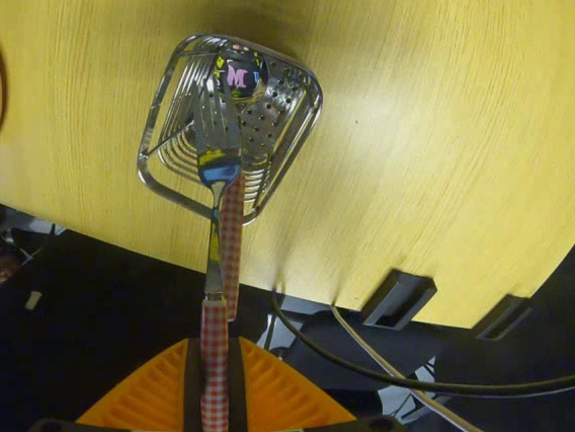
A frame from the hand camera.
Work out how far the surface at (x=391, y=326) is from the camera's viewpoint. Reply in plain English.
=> The camera is 340 millimetres from the surface at (x=391, y=326).
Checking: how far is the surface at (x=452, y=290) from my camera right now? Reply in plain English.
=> Somewhere near 331 millimetres.
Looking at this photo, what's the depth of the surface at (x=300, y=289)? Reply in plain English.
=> The camera is 342 millimetres from the surface at (x=300, y=289).
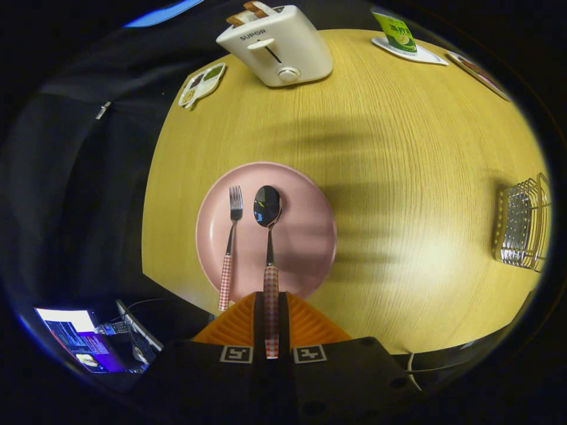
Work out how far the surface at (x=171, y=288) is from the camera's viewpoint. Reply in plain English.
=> The camera is 354 millimetres from the surface at (x=171, y=288).
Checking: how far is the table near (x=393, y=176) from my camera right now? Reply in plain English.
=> Somewhere near 190 millimetres.
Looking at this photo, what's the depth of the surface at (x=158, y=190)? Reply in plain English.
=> The camera is 416 millimetres from the surface at (x=158, y=190).
